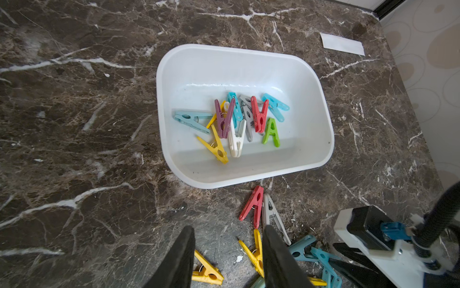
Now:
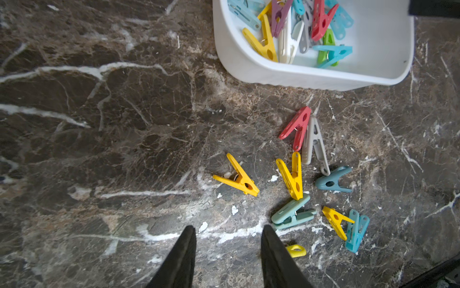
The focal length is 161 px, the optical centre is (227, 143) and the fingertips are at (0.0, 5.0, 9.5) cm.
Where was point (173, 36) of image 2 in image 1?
[137, 156]
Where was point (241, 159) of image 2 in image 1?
[205, 248]
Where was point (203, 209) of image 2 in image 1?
out of view
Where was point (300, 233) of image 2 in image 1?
out of view
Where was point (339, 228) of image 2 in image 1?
out of view
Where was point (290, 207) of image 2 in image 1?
[258, 285]
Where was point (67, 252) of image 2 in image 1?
out of view
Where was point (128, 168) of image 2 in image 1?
[98, 284]
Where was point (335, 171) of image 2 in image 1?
[300, 241]
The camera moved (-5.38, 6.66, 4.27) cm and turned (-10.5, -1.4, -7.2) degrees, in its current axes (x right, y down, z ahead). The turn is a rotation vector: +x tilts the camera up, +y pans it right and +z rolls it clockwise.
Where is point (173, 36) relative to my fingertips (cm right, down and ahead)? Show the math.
In image 1: (137, 156)
Lens distortion: small, but non-square pixels can throw off triangulation
Estimated depth ≈ 16.8 cm
Right of the camera ≈ -5.7 cm
Down from the camera ≈ -10.5 cm
Offset = (right, down, depth) - fingertips = (-5.7, -10.5, 16.8) - (0.0, 5.0, 9.5) = (-5.7, -15.5, 7.3) cm
Would the fingertips close on that exact spot? no
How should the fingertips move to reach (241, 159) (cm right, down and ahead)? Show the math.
In image 1: (205, 248)
Lens distortion: small, but non-square pixels can throw off triangulation
Estimated depth ≈ 19.2 cm
Right of the camera = (x - centre x) * depth / focal length = (241 - 227) * 19.2 / 161 = 1.7 cm
Down from the camera = (y - centre y) * depth / focal length = (159 - 143) * 19.2 / 161 = 1.9 cm
Offset = (right, down, depth) - fingertips = (1.7, 1.9, 19.2) - (0.0, 5.0, 9.5) = (1.7, -3.1, 9.7) cm
Would the fingertips close on that exact spot? no
